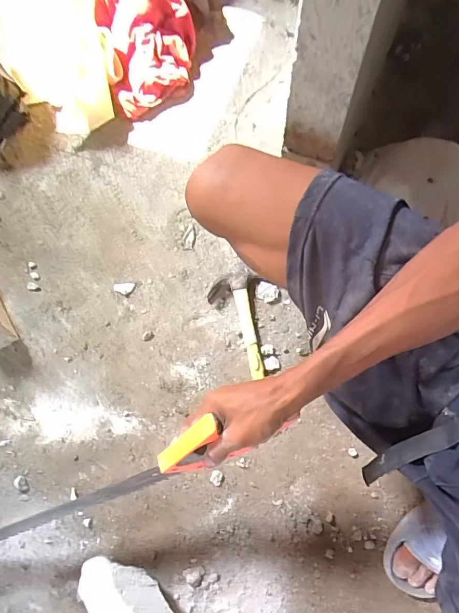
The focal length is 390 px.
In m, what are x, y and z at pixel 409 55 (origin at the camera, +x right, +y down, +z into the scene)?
(0.379, -0.502, 0.940)

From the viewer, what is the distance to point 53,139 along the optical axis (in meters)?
0.895

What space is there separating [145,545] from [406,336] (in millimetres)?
487

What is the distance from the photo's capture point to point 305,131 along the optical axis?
55.0 cm

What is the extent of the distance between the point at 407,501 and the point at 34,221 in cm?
84.7

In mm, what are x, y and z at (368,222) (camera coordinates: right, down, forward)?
(141, -77, 417)

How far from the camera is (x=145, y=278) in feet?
2.476

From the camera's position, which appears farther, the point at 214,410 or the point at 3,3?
the point at 3,3

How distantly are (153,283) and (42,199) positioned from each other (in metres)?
0.301

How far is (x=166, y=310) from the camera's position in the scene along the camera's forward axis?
72.3 centimetres

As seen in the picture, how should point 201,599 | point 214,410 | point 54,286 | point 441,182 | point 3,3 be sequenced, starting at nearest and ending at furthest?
point 214,410
point 201,599
point 441,182
point 54,286
point 3,3

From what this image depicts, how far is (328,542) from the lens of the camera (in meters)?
0.539

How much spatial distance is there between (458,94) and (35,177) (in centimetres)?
90.1

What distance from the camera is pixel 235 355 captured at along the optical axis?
678 mm

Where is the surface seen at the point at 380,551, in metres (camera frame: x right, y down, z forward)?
(0.232, 0.378, 0.534)

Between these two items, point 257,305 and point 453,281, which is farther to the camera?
point 257,305

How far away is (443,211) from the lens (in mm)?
659

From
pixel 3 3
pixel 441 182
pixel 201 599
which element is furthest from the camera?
pixel 3 3

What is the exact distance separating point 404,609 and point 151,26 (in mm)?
1111

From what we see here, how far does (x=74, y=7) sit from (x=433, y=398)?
1194mm

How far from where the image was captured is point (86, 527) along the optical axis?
56.6 cm

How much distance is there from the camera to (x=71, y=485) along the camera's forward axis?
0.594 meters

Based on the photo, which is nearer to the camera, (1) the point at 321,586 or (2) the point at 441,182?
(1) the point at 321,586
